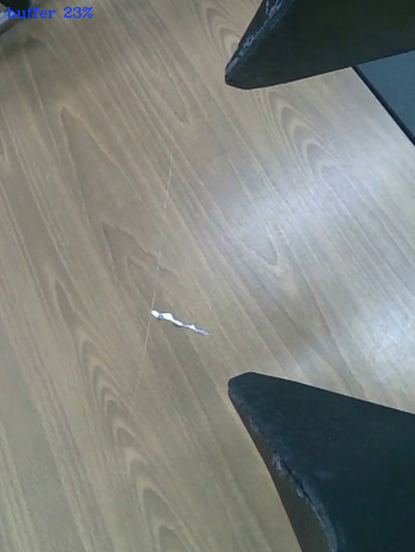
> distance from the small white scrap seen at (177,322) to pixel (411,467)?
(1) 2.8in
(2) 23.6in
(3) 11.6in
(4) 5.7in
(3) 11.6in
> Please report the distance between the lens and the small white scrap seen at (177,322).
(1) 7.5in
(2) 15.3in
(2) 15.3in
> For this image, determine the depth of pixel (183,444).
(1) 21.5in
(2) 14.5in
(2) 14.5in
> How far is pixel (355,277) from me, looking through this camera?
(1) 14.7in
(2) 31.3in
(1) 14.7in
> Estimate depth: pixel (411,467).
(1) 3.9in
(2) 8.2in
(1) 3.9in
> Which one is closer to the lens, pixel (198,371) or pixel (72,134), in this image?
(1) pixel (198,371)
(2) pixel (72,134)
(1) pixel (198,371)
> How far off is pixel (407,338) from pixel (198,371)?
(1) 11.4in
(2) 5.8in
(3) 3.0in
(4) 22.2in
(2) 5.8in
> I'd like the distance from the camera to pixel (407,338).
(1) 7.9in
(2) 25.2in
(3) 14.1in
(3) 14.1in
